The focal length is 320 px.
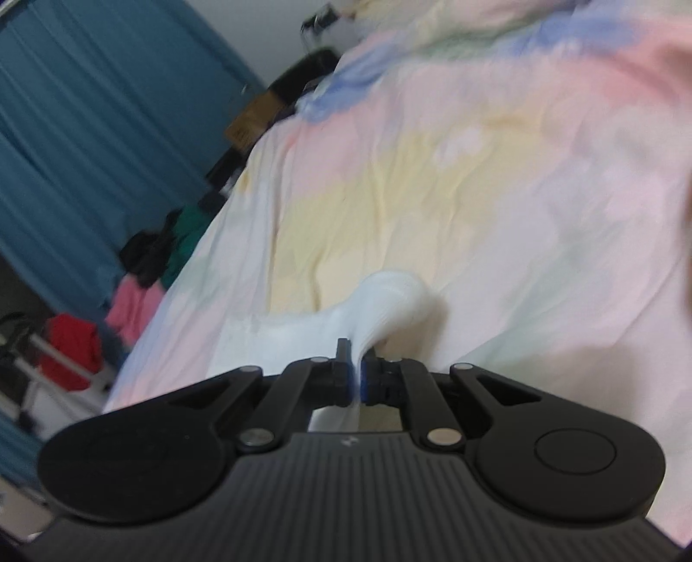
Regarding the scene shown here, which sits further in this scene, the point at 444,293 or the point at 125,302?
the point at 125,302

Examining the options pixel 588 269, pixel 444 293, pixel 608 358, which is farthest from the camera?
pixel 444 293

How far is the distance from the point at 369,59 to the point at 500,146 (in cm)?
49.6

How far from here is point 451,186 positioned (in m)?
0.27

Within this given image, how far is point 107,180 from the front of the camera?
1.10 m

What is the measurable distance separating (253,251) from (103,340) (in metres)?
1.14

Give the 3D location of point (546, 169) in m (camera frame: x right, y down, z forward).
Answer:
(0.153, -0.084, 0.216)

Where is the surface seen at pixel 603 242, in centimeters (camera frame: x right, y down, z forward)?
(15.7, -2.1, 15.9)

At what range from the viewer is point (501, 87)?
299 mm

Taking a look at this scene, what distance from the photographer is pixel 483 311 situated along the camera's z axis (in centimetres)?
18.9

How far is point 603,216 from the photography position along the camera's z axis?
6.55 inches

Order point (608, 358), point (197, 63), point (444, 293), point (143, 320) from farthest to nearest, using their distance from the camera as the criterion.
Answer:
point (197, 63)
point (143, 320)
point (444, 293)
point (608, 358)

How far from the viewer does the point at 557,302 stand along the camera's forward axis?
16.0cm

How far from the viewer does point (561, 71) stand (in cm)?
24.7

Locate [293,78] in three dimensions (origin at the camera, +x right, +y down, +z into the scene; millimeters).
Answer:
(-263, -849, 1194)

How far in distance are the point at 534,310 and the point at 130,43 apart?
184.2cm

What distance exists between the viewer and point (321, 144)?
18.28 inches

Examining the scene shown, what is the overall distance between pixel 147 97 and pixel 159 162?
0.35 meters

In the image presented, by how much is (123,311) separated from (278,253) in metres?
1.08

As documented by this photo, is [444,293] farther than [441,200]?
No

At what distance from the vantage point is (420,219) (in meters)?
0.27

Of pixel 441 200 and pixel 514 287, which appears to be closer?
pixel 514 287

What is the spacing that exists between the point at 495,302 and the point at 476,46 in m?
0.44
